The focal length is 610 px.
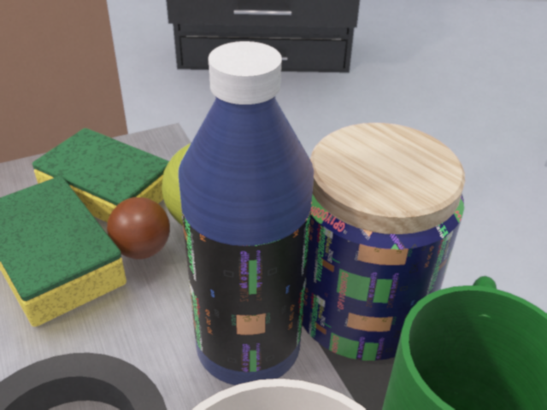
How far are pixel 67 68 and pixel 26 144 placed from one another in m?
0.106

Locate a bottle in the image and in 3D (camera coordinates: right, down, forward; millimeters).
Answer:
(246, 221), at (-12, 7, 269)

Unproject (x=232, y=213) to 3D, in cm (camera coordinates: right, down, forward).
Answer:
(-1.8, 0.4, 26.7)

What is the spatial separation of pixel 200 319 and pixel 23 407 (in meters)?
0.104

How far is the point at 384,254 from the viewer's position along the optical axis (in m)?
0.304

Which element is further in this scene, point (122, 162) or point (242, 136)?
point (122, 162)

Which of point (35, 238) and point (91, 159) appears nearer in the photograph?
point (35, 238)

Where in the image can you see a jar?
[378, 234]

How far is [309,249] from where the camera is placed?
33.5cm

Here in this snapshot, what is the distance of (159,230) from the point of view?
0.409 meters

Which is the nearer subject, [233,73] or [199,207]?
[233,73]

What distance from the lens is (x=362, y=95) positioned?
211.8cm

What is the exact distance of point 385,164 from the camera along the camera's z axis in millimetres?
321

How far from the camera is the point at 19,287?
367mm

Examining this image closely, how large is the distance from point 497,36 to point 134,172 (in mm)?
2374

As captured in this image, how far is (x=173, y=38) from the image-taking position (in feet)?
7.938

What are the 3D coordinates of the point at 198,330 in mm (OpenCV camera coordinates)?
(-42, 71, 343)

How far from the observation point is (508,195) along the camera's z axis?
1718 millimetres

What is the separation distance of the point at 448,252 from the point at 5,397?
0.245 meters
